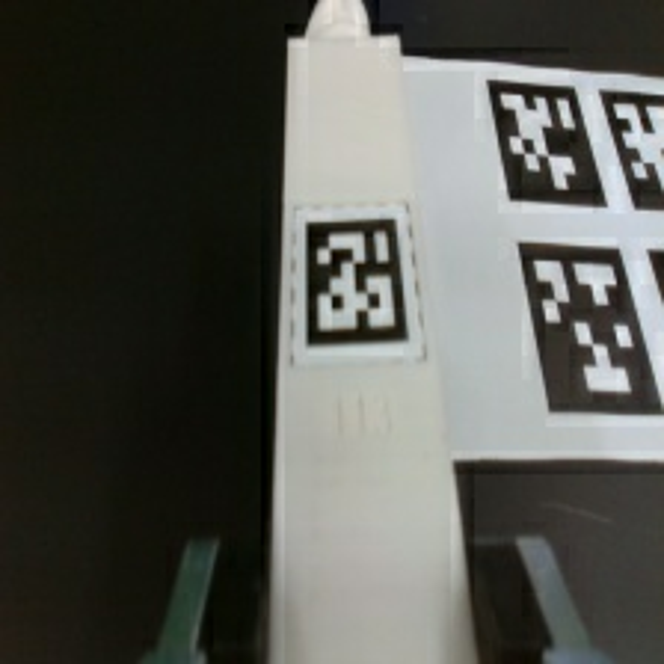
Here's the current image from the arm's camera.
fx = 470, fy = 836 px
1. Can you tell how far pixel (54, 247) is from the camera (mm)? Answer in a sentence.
Pixel (54, 247) is at a depth of 190 mm.
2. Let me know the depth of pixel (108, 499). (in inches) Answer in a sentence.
Looking through the camera, pixel (108, 499) is about 6.2 in away.
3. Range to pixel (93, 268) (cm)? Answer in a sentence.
Relative to the camera, pixel (93, 268) sits at a depth of 18.8 cm.
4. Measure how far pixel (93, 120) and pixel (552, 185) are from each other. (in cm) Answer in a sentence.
Taking depth into account, pixel (93, 120) and pixel (552, 185) are 21.4 cm apart.
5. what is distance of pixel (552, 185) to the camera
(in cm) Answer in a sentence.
Along the camera's viewing axis, pixel (552, 185) is 22.3 cm out.
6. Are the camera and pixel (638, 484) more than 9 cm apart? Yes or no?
yes
